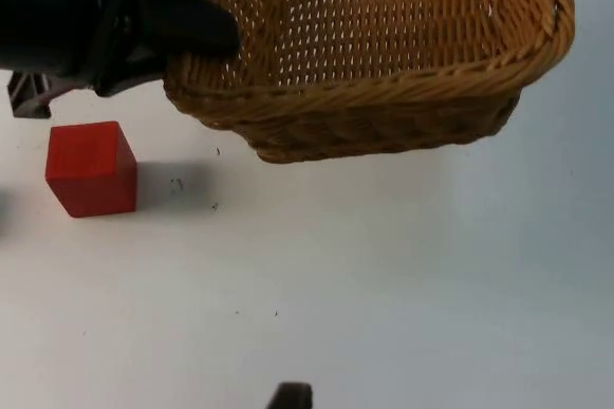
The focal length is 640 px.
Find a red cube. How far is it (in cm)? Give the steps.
Location: (90, 175)
Opposite edges: (45, 174), (135, 165)
Apparent size = sqrt((135 - 45)^2 + (174 - 165)^2) = 90 px
Physical size ≈ 6.9 cm
Depth = focal length * physical size / apparent size = 640 * 6.9 / 90 = 49.1 cm
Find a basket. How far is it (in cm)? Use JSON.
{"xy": [346, 70], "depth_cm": 38.8}
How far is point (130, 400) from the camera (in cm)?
42.9
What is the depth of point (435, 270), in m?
0.474
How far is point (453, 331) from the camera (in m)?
0.450
